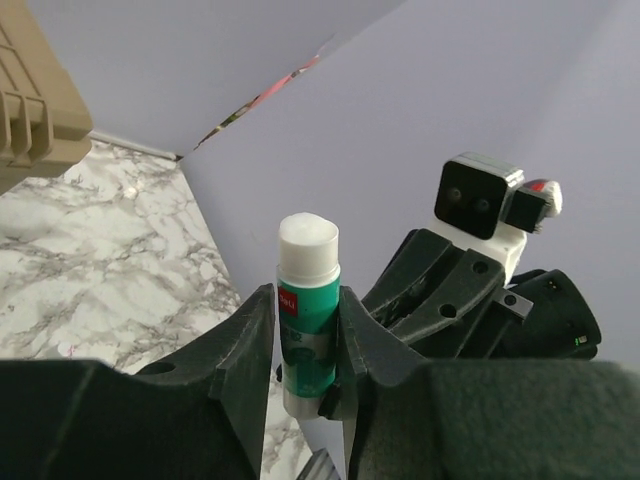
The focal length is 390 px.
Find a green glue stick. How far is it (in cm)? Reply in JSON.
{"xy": [310, 267], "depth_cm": 11.3}
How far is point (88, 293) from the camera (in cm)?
53.1
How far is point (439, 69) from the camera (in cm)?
75.5
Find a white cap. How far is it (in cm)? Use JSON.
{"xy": [307, 235], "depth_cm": 11.3}
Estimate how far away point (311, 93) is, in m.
0.846
